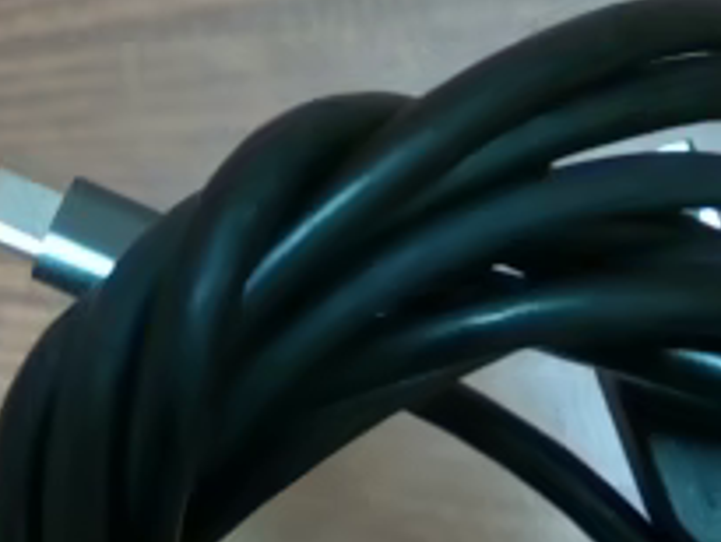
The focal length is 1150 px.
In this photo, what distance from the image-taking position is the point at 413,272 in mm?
92

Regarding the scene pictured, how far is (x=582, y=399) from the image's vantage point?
0.848ft

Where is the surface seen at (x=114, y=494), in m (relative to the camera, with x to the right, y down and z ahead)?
(-0.018, 0.016, 0.083)

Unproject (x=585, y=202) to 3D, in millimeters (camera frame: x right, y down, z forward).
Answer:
(17, -5, 94)

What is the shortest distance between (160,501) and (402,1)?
0.212m

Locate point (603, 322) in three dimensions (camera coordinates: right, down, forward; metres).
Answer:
(0.018, 0.004, 0.095)

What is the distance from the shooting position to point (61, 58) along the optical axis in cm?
27.9

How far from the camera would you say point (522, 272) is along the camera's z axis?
3.77 inches

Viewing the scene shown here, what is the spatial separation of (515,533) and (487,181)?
0.171 metres

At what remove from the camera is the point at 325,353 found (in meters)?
0.092

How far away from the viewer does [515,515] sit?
0.830 feet

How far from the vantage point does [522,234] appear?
3.67 inches

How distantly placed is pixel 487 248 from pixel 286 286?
16 millimetres

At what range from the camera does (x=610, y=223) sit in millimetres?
96

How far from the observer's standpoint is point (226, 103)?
0.901ft
